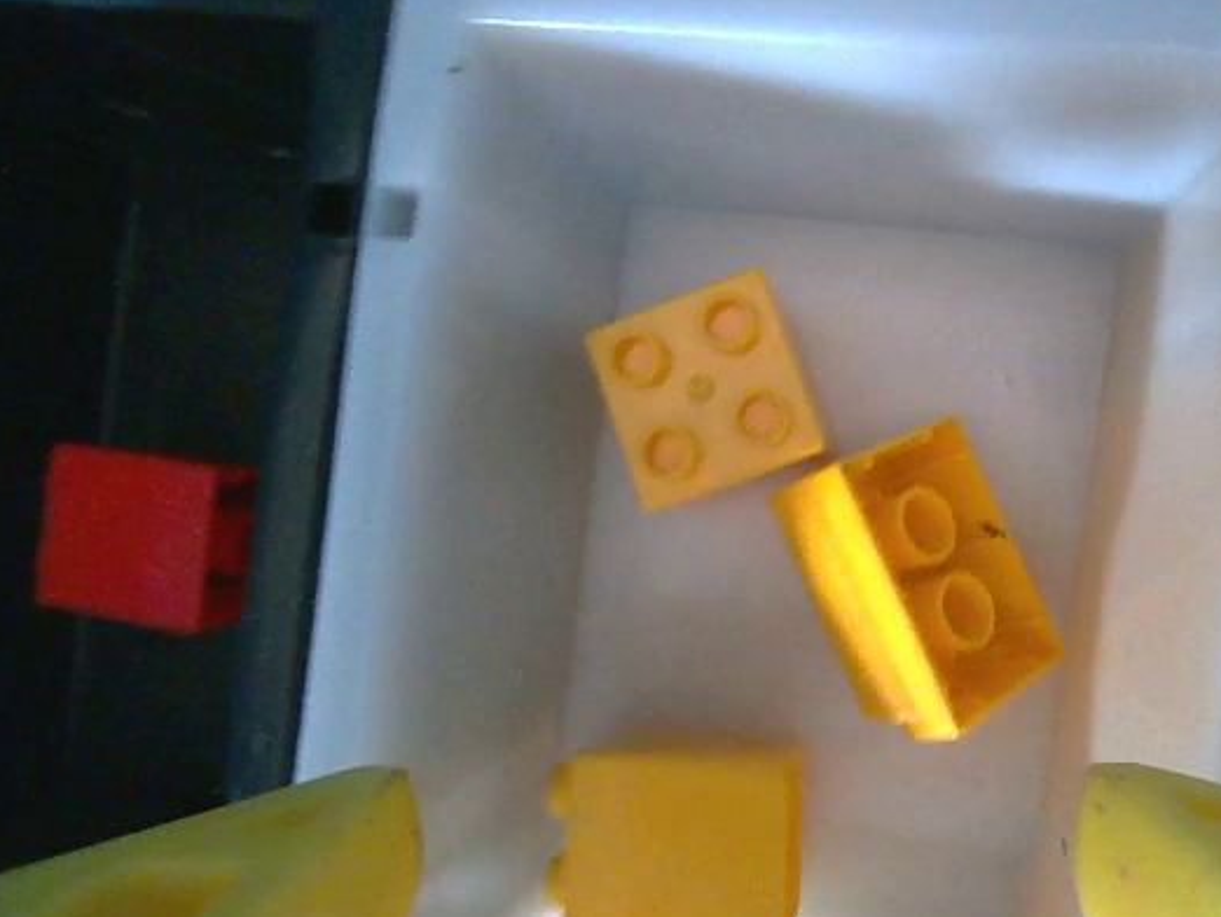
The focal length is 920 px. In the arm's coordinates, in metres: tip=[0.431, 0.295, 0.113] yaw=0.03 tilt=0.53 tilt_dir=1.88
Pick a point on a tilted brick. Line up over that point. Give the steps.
Tilted brick: at (922, 576)
Going straight down, the gripper lands at: (818, 668)
Error right in the image ≈ 0.021 m
Error up in the image ≈ 0.019 m
Image right, in the arm's axes = (cos(yaw), sin(yaw)) = (cos(0.03), sin(0.03)) = (1.000, 0.030)
Image up, in the arm's axes = (-sin(yaw), cos(yaw)) = (-0.030, 1.000)
Move = error right * image right + error up * image up = 0.021 * (1.000, 0.030) + 0.019 * (-0.030, 1.000) = (0.020, 0.020) m
New position = tip + move = (0.431, 0.295) + (0.020, 0.020) = (0.451, 0.315) m
Length of the move = sqrt(0.020^2 + 0.020^2) = 0.028 m
Lined up already (within 0.02 m)? 0.028 >= 0.02, so no
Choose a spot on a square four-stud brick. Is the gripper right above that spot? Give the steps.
Square four-stud brick: at (702, 387)
Going straight down, the gripper lands at: (818, 668)
Error right in the image ≈ -0.013 m
Error up in the image ≈ 0.051 m
Image right, in the arm's axes = (cos(yaw), sin(yaw)) = (cos(0.03), sin(0.03)) = (1.000, 0.030)
Image up, in the arm's axes = (-sin(yaw), cos(yaw)) = (-0.030, 1.000)
Move = error right * image right + error up * image up = -0.013 * (1.000, 0.030) + 0.051 * (-0.030, 1.000) = (-0.015, 0.051) m
New position = tip + move = (0.431, 0.295) + (-0.015, 0.051) = (0.416, 0.346) m
Length of the move = sqrt((-0.015)^2 + 0.051^2) = 0.053 m
Lined up (within 0.02 m)? 0.053 >= 0.02, so no
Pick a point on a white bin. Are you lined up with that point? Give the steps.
White bin: at (424, 370)
Going straight down, the gripper lands at: (818, 668)
Error right in the image ≈ -0.044 m
Error up in the image ≈ 0.049 m
Image right, in the arm's axes = (cos(yaw), sin(yaw)) = (cos(0.03), sin(0.03)) = (1.000, 0.030)
Image up, in the arm's axes = (-sin(yaw), cos(yaw)) = (-0.030, 1.000)
Move = error right * image right + error up * image up = -0.044 * (1.000, 0.030) + 0.049 * (-0.030, 1.000) = (-0.045, 0.048) m
New position = tip + move = (0.431, 0.295) + (-0.045, 0.048) = (0.386, 0.343) m
Length of the move = sqrt((-0.045)^2 + 0.048^2) = 0.066 m
Lined up (within 0.02 m)? 0.066 >= 0.02, so no
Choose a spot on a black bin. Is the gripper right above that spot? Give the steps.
Black bin: at (143, 207)
Going straight down, the gripper lands at: (818, 668)
Error right in the image ≈ -0.152 m
Error up in the image ≈ 0.104 m
Image right, in the arm's axes = (cos(yaw), sin(yaw)) = (cos(0.03), sin(0.03)) = (1.000, 0.030)
Image up, in the arm's axes = (-sin(yaw), cos(yaw)) = (-0.030, 1.000)
Move = error right * image right + error up * image up = -0.152 * (1.000, 0.030) + 0.104 * (-0.030, 1.000) = (-0.155, 0.099) m
New position = tip + move = (0.431, 0.295) + (-0.155, 0.099) = (0.276, 0.394) m
Length of the move = sqrt((-0.155)^2 + 0.099^2) = 0.184 m
Lined up (within 0.02 m)? 0.184 >= 0.02, so no
